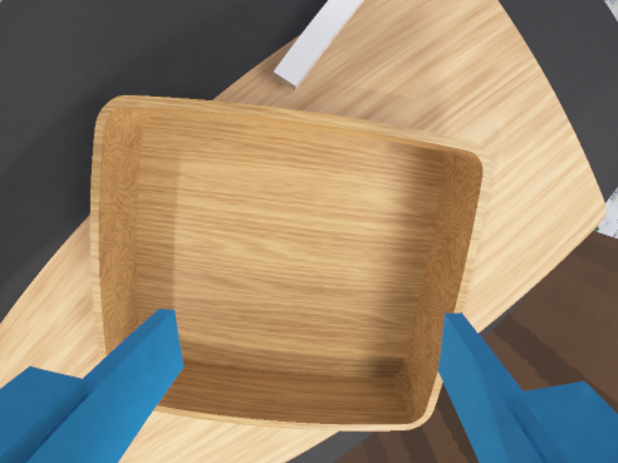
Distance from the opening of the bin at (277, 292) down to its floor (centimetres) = 6.7
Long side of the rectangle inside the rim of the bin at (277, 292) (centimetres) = 23.6
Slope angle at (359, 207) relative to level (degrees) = 0
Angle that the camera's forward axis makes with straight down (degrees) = 13
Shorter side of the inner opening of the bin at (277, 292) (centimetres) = 20.4
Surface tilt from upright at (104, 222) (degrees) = 1
